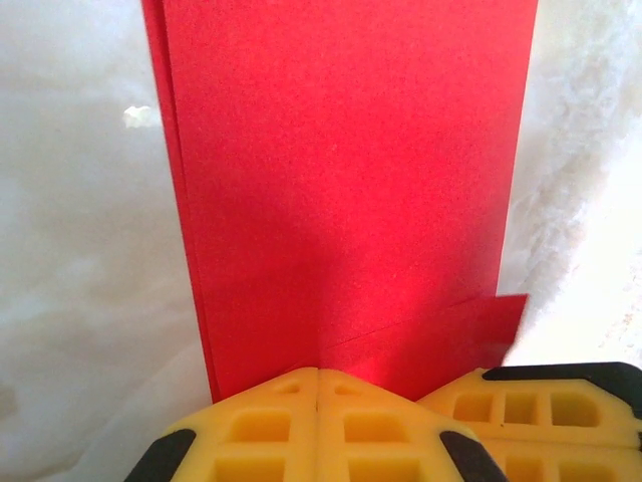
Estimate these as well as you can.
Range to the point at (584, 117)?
13.3 centimeters
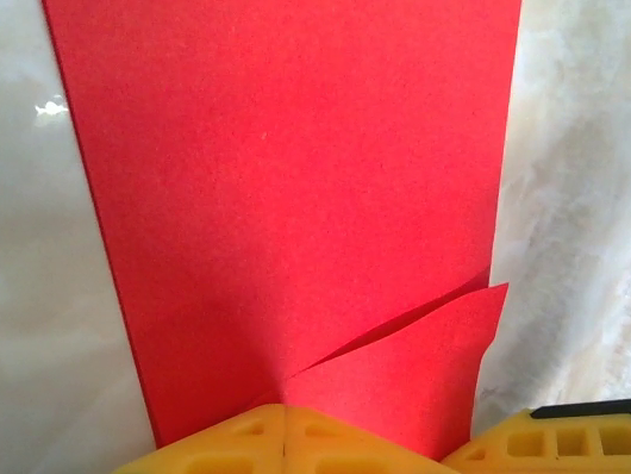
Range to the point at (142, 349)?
6.9 centimeters
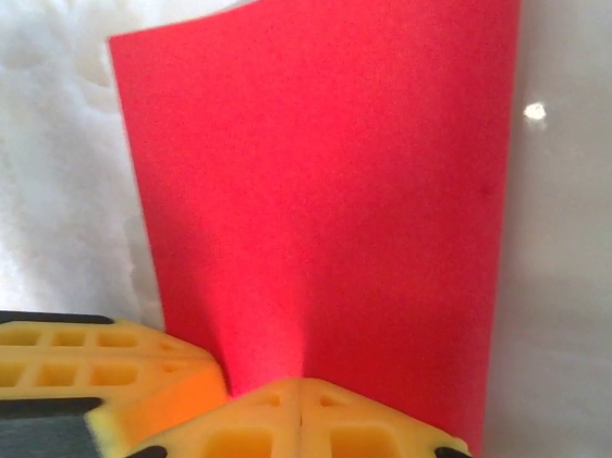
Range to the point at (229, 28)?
8.2 centimeters
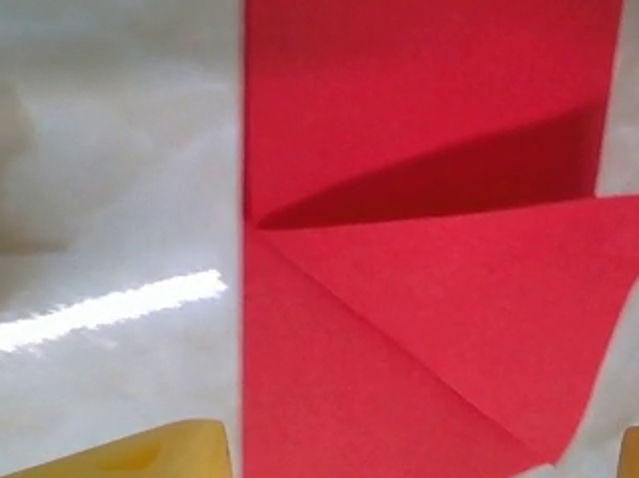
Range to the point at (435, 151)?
14.9 centimeters
